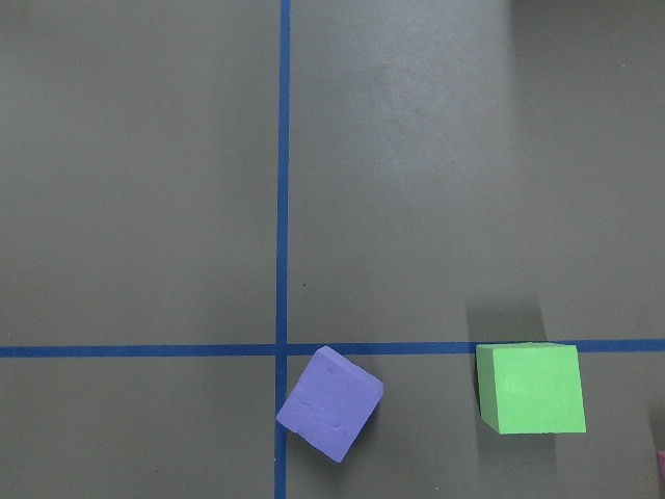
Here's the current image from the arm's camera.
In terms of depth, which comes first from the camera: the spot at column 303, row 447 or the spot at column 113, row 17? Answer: The spot at column 303, row 447
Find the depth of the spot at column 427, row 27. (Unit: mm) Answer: 452 millimeters
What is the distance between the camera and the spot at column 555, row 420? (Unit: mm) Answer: 339 millimeters
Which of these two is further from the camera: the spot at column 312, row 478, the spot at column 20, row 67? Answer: The spot at column 20, row 67
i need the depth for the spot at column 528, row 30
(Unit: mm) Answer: 442 millimeters
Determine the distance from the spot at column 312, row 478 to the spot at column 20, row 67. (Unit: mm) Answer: 493 millimeters
